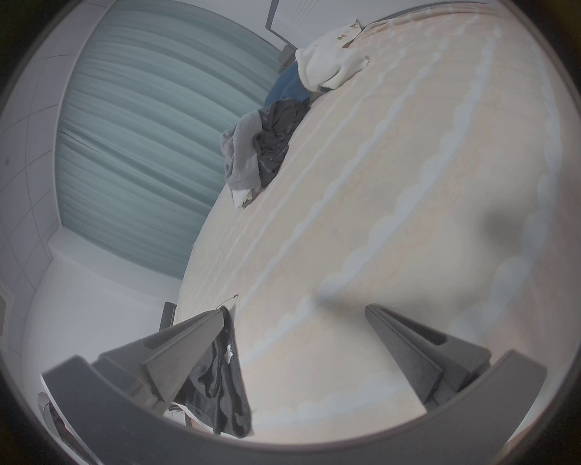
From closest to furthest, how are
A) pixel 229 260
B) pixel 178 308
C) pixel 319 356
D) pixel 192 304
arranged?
pixel 319 356, pixel 229 260, pixel 192 304, pixel 178 308

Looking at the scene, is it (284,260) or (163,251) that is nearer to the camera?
(284,260)

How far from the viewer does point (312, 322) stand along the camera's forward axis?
0.11 meters

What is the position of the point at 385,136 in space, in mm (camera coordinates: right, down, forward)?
(92, -93, 124)

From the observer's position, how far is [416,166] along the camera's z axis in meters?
0.09

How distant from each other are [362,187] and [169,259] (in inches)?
107.10

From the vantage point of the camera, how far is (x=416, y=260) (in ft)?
0.25

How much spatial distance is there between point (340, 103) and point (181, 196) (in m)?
1.86

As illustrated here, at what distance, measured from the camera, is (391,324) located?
2.40 inches

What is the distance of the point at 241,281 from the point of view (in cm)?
24.6

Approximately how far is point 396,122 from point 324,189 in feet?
0.34

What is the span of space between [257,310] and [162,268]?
2.83 meters

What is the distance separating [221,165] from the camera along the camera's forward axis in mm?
1429

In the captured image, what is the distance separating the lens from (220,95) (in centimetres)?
102.9

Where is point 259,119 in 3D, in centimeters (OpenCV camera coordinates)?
(-7.0, -25.5, 30.6)

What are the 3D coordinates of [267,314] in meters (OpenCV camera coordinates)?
(-0.025, 0.090, 0.162)

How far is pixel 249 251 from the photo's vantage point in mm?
265

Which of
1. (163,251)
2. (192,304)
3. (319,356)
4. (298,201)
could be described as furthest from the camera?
(163,251)

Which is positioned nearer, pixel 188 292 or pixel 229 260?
pixel 229 260

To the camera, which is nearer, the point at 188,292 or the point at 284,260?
the point at 284,260

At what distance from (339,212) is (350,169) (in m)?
0.05

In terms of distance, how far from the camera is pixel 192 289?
24.68 inches

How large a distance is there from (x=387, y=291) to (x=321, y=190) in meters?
0.12
